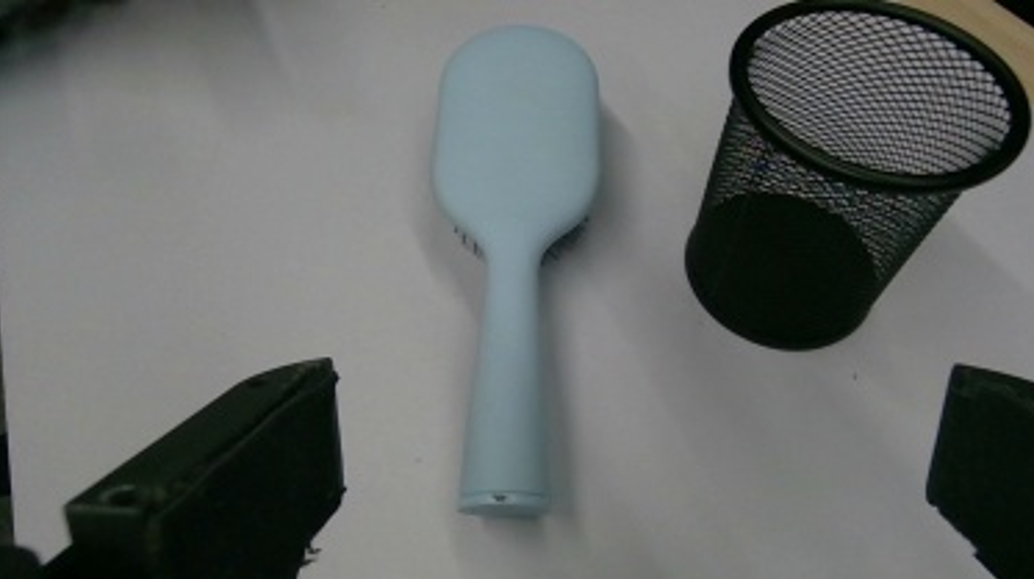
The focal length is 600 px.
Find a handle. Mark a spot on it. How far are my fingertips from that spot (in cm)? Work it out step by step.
Where the fingertips would meet: pixel (620, 367), depth ~ 11.2 cm
Handle: pixel (503, 483), depth ~ 18.8 cm
Forward = object depth - fingertip depth = 18.8 - 11.2 = 7.6 cm
Right of the fingertips ~ -3.0 cm
Down from the fingertips ~ 4.1 cm
Distance = sqrt(forward**2 + right**2 + down**2) = sqrt(7.6**2 + (-3.0)**2 + 4.1**2) = 9.1 cm
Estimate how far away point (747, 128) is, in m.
0.19
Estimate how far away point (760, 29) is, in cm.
19.9
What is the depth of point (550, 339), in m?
0.25
